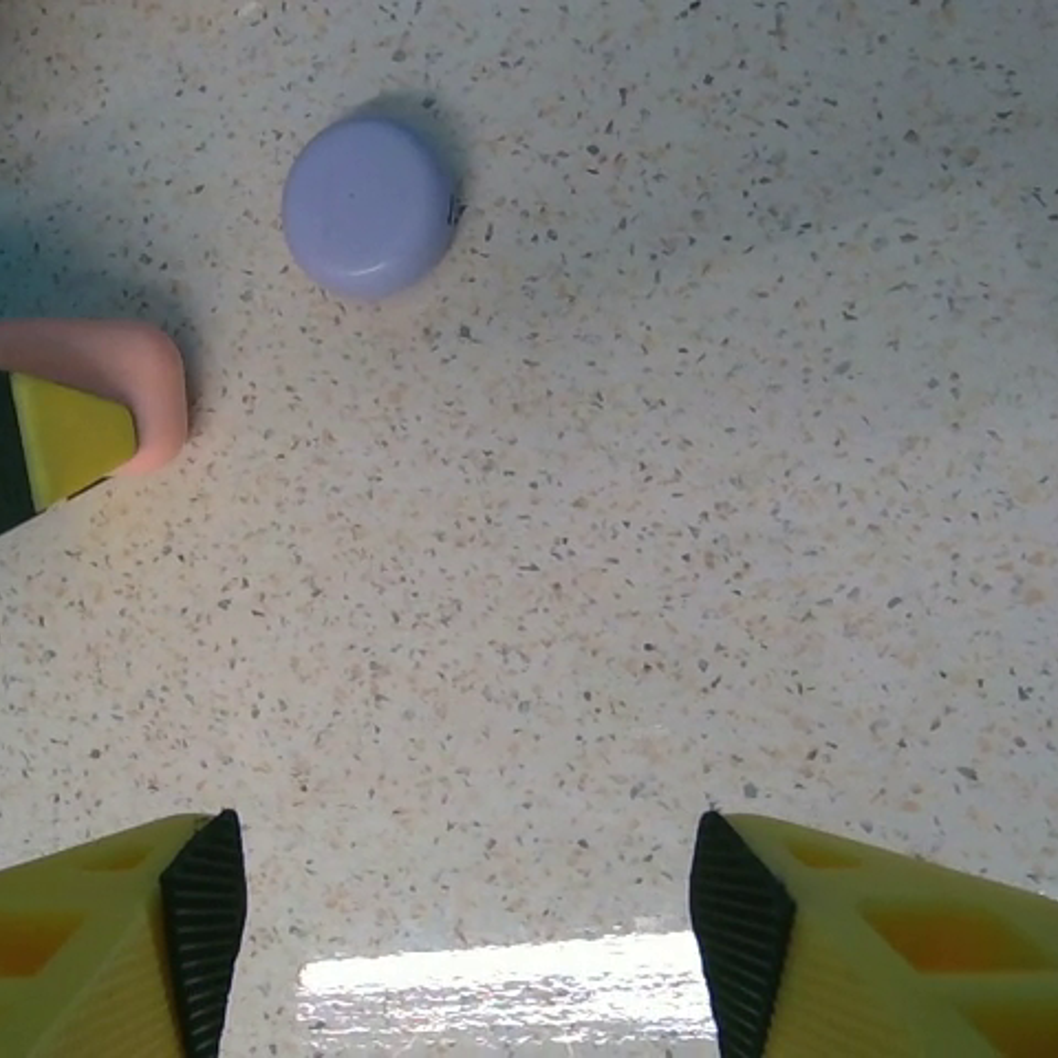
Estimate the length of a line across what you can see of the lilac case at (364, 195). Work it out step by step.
Real span ≈ 4.9 cm
Opposite edges: (314, 136), (429, 270)
Span in the image = √((429 - 314)² + (270 - 136)²) = 177 px
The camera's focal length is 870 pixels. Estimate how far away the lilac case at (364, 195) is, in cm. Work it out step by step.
Distance from the camera = focal length × real span / span in the image = 870 × 4.9 / 177 = 24.1 cm
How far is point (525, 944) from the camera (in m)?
0.238
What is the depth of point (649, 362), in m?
0.227
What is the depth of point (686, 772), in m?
0.225
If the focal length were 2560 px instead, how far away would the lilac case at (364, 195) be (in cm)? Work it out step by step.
Distance from the camera = focal length × real span / span in the image = 2560 × 4.9 / 177 = 70.9 cm
